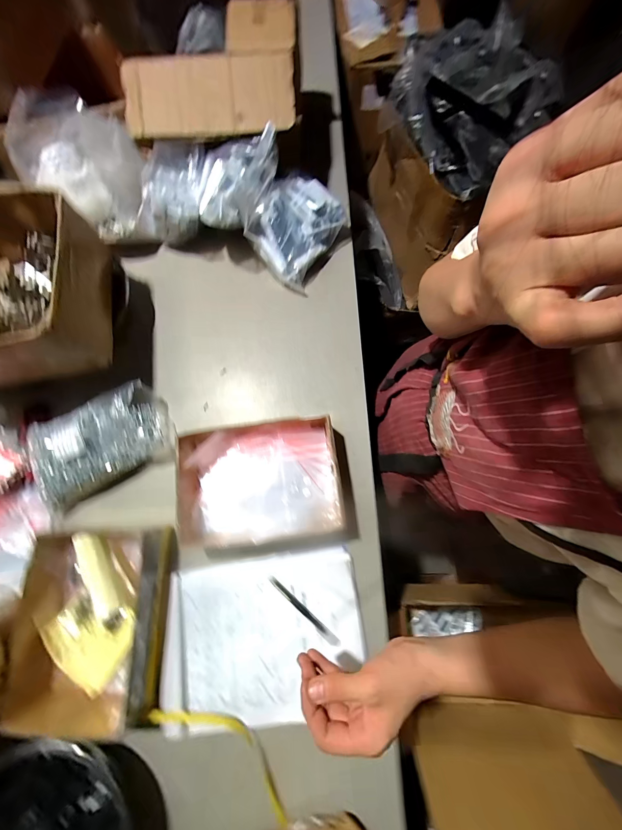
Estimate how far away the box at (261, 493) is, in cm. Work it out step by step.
Edge pixels: (176, 484), (343, 484)
Physical size across the view: about 27.7 cm
Size in the image = 343 - 176 = 167 px
Focal length: about 290 px
Depth = focal length * physical size / size in the image = 290 * 27.7 / 167 = 48.1 cm
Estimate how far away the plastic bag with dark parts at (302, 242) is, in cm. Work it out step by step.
Edge pixels: (324, 186), (267, 269)
Physical size across the view: about 20.4 cm
Size in the image = sqrt((324 - 267)^2 + (269 - 186)^2) = 101 px
Depth = focal length * physical size / size in the image = 290 * 20.4 / 101 = 58.6 cm
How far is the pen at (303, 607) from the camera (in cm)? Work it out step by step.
Edge pixels: (270, 577), (338, 645)
Physical size across the view: about 15.2 cm
Size in the image = sqrt((338 - 270)^2 + (645 - 577)^2) = 96 px
Depth = focal length * physical size / size in the image = 290 * 15.2 / 96 = 45.9 cm
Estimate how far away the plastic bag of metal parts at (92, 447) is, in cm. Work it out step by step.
Edge pixels: (33, 477), (171, 418)
Physical size across the view: about 25.6 cm
Size in the image = sqrt((171 - 33)^2 + (477 - 418)^2) = 150 px
Depth = focal length * physical size / size in the image = 290 * 25.6 / 150 = 49.5 cm
